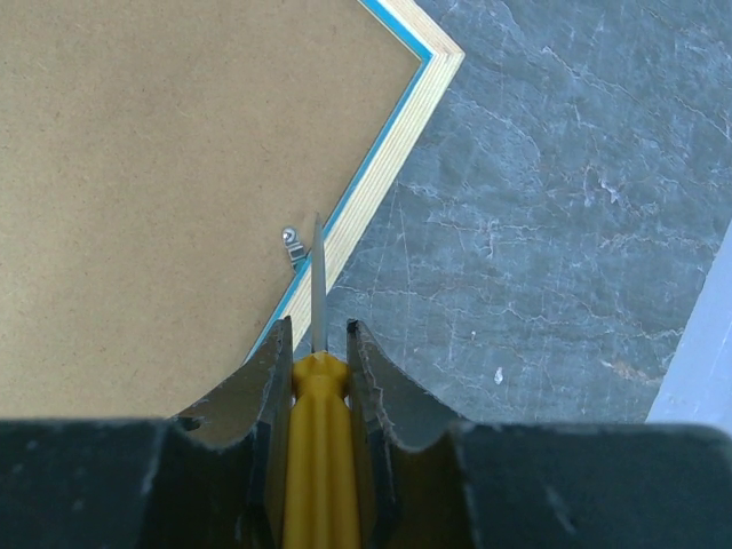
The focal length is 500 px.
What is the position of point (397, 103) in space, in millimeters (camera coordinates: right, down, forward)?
(15, -86, 252)

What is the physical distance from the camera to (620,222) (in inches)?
13.92

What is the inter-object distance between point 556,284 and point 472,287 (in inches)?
2.66

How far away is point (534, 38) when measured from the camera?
30.6 cm

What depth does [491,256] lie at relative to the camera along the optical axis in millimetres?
302

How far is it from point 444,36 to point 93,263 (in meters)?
0.199

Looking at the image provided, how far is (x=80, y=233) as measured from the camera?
7.42 inches

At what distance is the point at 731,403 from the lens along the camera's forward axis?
38.1 cm

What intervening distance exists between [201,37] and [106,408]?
0.162 m

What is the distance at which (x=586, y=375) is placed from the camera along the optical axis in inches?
13.71

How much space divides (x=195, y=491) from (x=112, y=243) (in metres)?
0.190

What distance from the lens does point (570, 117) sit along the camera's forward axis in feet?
1.066

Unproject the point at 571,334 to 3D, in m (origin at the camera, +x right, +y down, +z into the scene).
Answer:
(0.135, 0.040, 0.338)

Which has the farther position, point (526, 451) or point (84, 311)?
point (84, 311)

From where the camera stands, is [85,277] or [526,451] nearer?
[526,451]

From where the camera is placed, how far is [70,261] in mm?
187

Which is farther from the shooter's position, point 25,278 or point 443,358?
point 443,358

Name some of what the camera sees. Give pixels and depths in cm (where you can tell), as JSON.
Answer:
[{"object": "metal clip", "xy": [294, 243], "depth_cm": 23.1}, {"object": "yellow-handled screwdriver", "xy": [318, 458]}]
